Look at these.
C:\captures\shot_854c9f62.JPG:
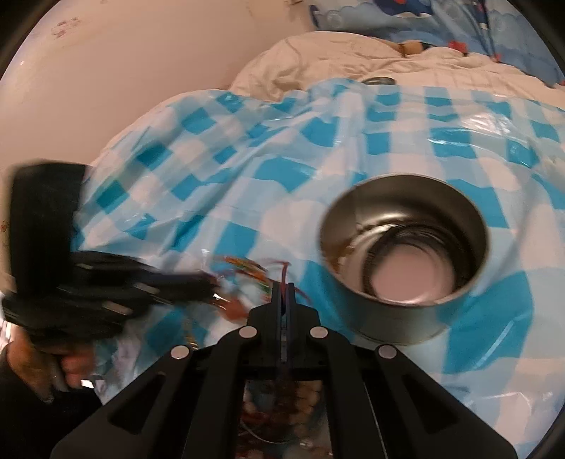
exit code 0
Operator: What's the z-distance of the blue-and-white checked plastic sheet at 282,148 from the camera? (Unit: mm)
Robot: 253 mm
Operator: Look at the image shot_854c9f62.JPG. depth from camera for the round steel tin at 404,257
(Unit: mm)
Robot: 135 mm
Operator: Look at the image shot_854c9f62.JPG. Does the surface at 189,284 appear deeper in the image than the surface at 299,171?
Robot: no
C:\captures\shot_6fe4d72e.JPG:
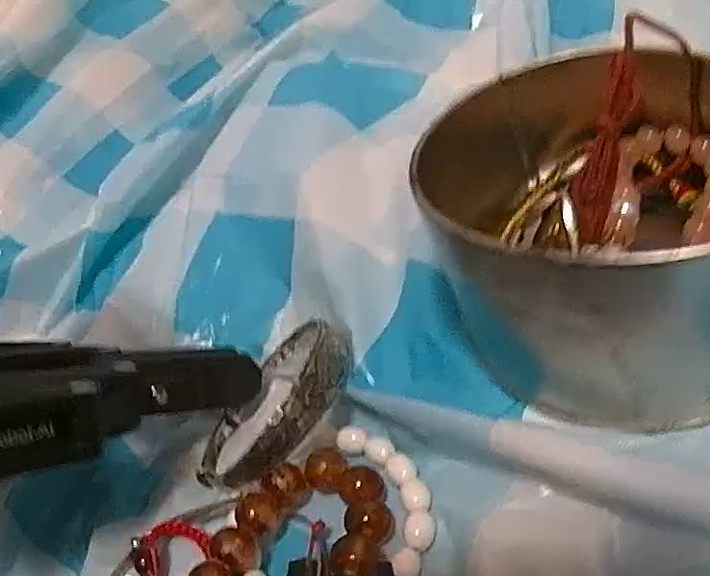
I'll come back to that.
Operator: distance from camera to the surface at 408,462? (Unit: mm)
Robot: 146 mm
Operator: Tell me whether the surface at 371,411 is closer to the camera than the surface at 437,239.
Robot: no
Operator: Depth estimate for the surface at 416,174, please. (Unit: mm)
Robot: 136 mm
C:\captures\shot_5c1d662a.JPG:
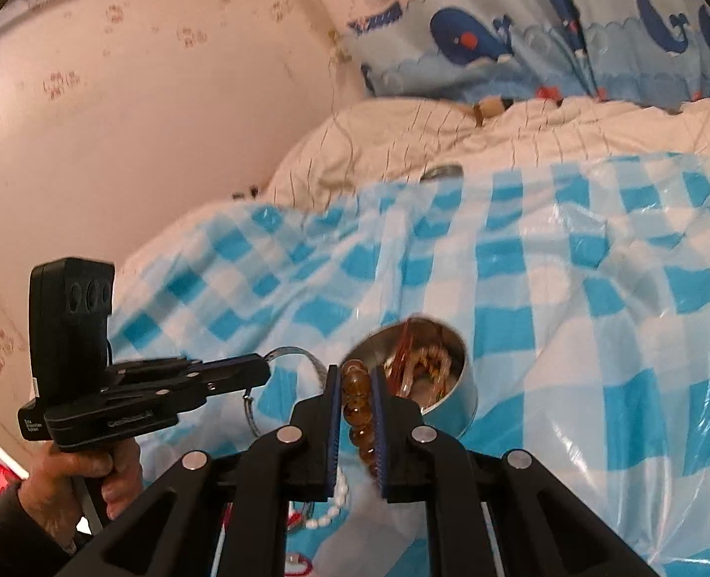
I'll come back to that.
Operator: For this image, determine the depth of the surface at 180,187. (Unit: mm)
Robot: 782 mm
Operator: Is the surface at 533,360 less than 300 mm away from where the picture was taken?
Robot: yes
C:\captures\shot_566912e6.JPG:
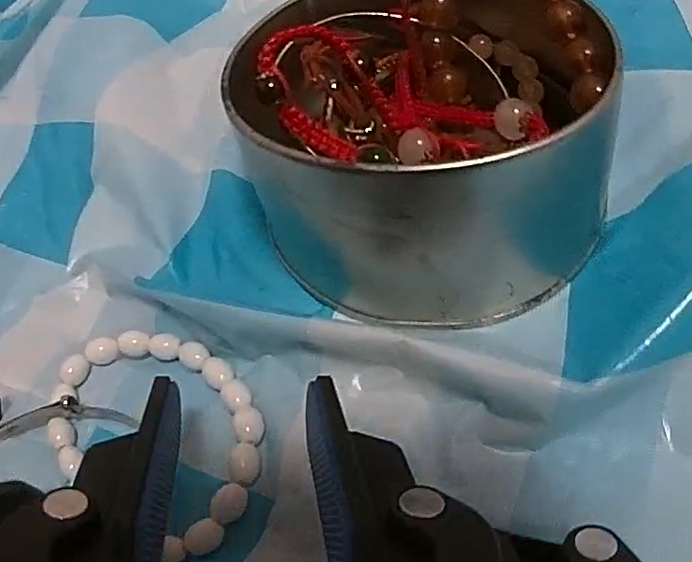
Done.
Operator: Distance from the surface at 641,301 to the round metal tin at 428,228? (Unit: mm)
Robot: 50 mm
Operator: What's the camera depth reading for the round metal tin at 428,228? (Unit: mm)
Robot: 110 mm
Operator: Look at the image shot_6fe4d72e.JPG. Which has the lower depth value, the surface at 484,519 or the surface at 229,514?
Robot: the surface at 484,519
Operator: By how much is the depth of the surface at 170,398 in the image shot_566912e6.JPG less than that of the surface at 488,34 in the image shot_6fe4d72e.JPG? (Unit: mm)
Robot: 158 mm
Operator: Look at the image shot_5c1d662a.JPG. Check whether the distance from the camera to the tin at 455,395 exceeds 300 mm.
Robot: no
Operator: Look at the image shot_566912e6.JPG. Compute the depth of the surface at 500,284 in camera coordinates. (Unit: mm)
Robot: 124 mm
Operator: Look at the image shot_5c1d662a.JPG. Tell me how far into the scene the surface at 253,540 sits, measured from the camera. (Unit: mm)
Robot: 42 mm
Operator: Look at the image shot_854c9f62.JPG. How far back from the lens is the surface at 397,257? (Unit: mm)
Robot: 138 mm
